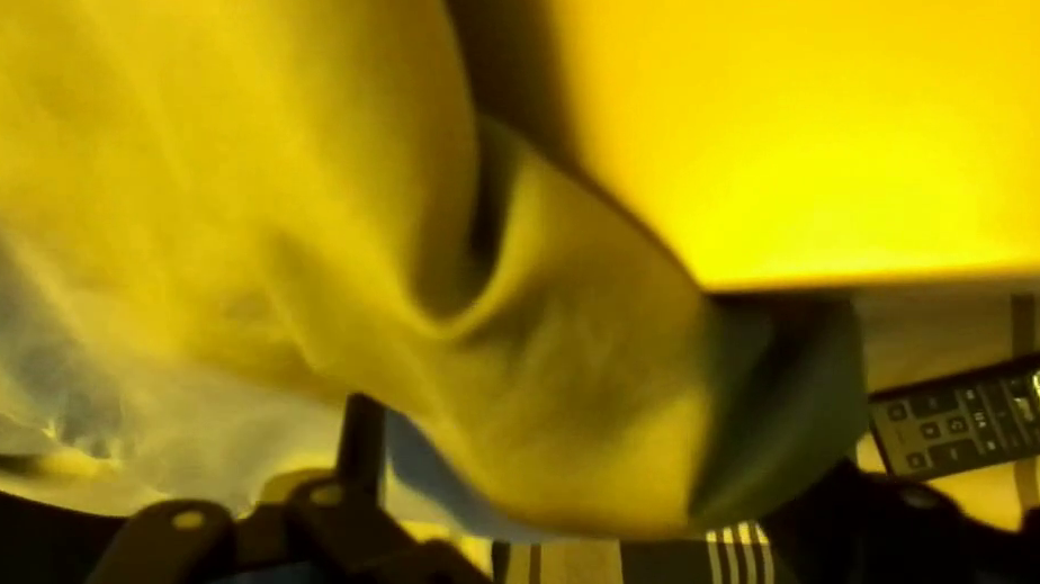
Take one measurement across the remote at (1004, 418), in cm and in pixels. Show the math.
Actual size ~ 4.7 cm
Edges: (991, 367), (1015, 460)
Apparent size = sqrt((1015 - 991)**2 + (460 - 367)**2) = 96 px
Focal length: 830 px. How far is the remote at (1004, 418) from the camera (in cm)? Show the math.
Distance = focal length * actual size / apparent size = 830 * 4.7 / 96 = 40.6 cm
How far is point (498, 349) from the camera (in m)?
0.101
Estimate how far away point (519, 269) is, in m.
0.098
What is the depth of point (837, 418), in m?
0.110
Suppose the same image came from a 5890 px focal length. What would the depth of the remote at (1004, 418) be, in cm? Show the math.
Distance = focal length * actual size / apparent size = 5890 * 4.7 / 96 = 288.4 cm
